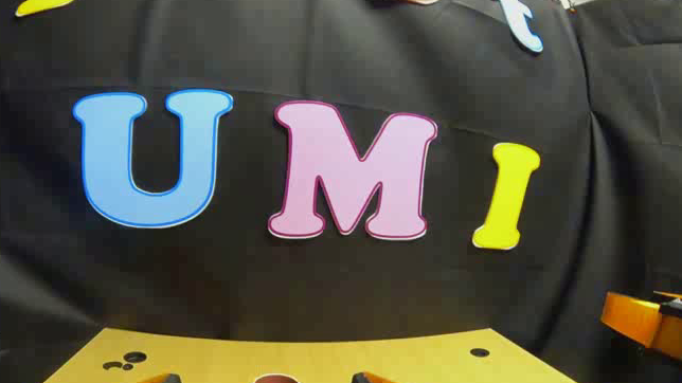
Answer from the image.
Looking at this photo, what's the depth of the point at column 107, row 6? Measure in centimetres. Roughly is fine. 53 cm
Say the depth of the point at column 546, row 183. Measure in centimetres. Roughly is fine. 82 cm
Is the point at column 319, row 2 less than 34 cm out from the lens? no
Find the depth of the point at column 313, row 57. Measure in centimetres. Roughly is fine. 66 cm
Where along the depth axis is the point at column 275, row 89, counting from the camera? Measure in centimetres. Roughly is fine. 64 cm
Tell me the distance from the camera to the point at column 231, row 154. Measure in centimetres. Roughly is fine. 63 cm
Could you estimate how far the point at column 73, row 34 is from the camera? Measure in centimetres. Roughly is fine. 52 cm
